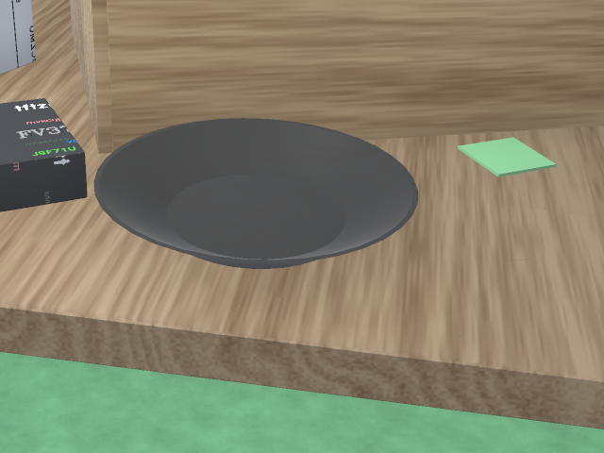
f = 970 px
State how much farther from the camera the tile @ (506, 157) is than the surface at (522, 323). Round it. 17cm.
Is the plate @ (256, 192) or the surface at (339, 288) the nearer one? The surface at (339, 288).
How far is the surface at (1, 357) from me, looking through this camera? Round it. 193cm.
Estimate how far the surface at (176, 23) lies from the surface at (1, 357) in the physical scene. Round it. 150cm.
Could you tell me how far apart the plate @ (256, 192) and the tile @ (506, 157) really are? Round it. 18cm.
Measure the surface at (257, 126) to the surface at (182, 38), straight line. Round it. 7cm.
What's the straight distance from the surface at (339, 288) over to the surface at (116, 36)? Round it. 21cm.
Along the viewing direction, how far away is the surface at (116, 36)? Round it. 57cm.
